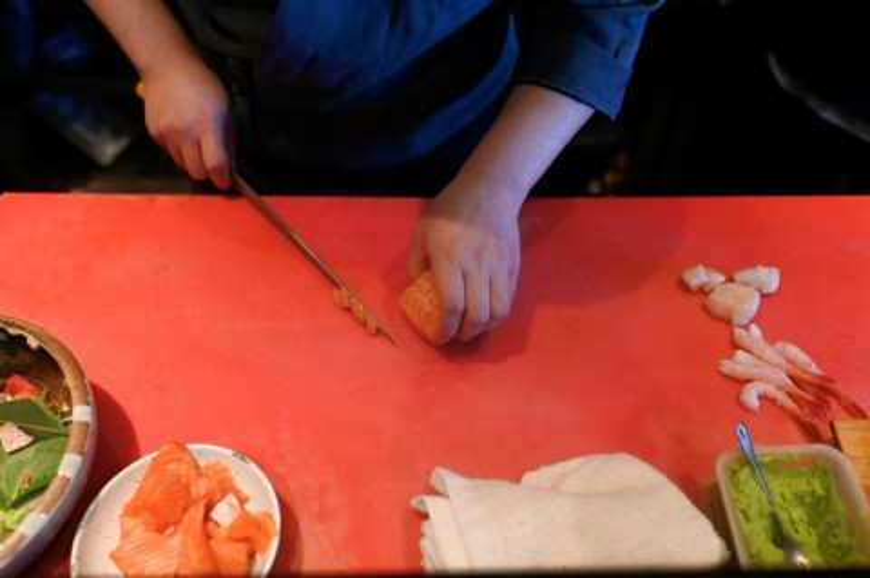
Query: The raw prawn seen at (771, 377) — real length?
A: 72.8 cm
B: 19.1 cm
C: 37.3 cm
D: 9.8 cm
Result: D
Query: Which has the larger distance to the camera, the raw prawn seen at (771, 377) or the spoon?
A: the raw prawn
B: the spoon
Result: A
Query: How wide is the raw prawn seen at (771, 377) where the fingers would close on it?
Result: 1.5 cm
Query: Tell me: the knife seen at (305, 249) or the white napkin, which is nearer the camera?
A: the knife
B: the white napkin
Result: B
